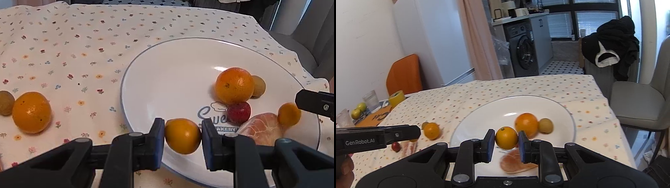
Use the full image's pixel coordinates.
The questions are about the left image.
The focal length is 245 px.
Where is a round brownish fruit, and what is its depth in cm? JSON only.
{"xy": [258, 86], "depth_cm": 27.9}
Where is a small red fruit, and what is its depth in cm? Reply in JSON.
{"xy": [238, 113], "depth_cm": 24.3}
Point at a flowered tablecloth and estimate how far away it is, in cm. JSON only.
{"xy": [56, 44], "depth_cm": 31.6}
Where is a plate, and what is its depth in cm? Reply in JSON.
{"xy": [134, 77], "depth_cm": 24.2}
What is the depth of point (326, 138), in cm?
25.7
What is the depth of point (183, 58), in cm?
29.8
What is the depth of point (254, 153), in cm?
8.6
